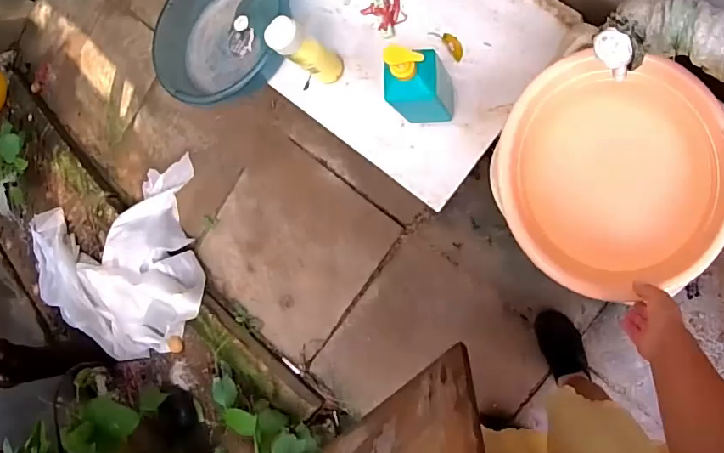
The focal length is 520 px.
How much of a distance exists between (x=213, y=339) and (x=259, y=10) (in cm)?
91.9

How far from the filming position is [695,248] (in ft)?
2.100

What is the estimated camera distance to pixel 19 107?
1.929m

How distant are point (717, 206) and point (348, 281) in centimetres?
96.8

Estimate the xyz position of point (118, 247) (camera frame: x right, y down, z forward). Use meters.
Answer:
(-0.800, 0.068, 1.576)

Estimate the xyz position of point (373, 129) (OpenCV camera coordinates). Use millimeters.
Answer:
(21, -180, 961)

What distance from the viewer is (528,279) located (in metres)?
1.243

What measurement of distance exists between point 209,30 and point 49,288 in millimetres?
1269

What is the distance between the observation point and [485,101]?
2.926 ft

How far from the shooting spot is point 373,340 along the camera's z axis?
1381 millimetres

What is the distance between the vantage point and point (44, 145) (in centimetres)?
179.9

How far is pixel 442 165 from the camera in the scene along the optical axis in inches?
36.15

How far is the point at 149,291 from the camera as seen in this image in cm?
142.3

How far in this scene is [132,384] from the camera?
5.469ft

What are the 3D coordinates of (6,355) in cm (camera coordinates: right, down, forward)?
(-105.8, 37.5, 124.1)

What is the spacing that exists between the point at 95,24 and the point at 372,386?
5.681 ft
